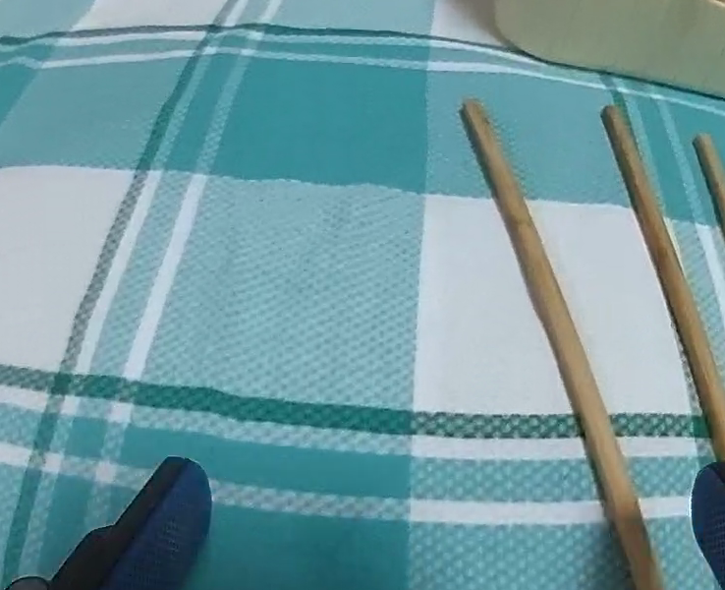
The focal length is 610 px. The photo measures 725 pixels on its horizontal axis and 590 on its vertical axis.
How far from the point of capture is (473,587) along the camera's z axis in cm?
12.2

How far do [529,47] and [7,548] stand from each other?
25.8 cm

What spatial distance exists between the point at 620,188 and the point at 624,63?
0.076m

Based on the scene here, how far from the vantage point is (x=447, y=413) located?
0.147 metres

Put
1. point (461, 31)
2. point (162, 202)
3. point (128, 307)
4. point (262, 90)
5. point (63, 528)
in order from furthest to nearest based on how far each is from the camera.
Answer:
point (461, 31)
point (262, 90)
point (162, 202)
point (128, 307)
point (63, 528)

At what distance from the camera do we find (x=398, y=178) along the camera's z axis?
19.3cm

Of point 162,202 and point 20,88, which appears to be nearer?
point 162,202

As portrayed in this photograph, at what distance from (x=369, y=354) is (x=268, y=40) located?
155mm

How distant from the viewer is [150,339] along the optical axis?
15.8 cm

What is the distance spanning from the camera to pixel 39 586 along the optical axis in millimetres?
73

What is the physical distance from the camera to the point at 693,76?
22.6 cm

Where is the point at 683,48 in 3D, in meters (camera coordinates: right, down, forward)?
(0.133, -0.106, 0.216)

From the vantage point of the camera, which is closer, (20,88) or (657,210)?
(657,210)

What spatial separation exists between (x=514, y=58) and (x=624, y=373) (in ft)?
0.488

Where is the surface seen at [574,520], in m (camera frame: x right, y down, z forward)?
(0.049, 0.054, 0.130)

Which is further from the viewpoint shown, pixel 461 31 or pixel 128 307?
pixel 461 31

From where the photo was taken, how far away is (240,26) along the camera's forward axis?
247 mm

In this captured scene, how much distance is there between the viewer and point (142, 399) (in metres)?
0.148

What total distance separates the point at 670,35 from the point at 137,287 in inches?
8.82

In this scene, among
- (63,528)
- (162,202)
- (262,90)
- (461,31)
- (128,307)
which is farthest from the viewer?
(461,31)

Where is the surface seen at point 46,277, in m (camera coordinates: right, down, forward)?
(-0.098, -0.005, 0.169)

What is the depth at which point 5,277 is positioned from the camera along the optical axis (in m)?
0.169

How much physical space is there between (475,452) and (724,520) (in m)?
0.064
